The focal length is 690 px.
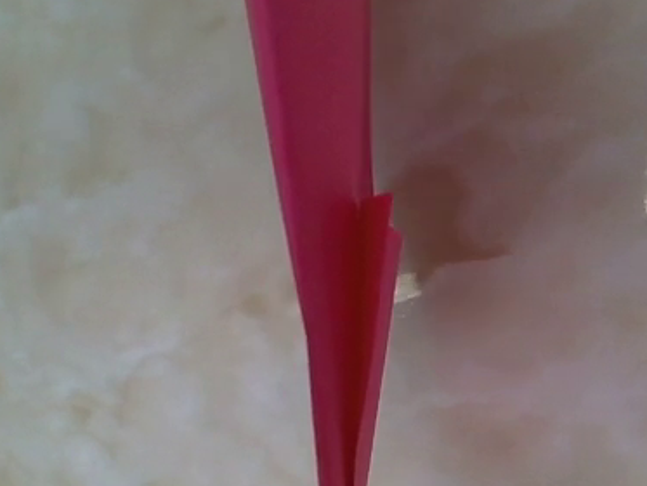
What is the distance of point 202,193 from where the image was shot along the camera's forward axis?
0.200 m

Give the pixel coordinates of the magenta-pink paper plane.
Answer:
[318,99]

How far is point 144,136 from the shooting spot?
208 mm

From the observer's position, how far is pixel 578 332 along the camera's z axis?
5.85 inches

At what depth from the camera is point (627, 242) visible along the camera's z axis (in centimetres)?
14.1

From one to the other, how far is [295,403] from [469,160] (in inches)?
3.39

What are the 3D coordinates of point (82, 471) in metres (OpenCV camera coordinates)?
(-0.092, 0.087, 0.255)

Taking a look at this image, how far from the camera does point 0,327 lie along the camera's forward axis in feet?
0.874

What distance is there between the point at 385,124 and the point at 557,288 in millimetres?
55

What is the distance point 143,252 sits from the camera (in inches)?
8.54

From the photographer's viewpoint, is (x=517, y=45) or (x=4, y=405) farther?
(x=4, y=405)

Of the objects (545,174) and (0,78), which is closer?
(545,174)

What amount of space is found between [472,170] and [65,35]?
138mm

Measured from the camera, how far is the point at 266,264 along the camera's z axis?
0.192 meters

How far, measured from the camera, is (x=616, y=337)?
0.144m

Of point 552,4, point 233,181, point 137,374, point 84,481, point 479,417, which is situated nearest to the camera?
point 552,4

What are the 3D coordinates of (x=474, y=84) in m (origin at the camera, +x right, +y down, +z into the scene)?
(0.033, -0.035, 0.153)

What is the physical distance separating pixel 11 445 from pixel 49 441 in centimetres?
2.7
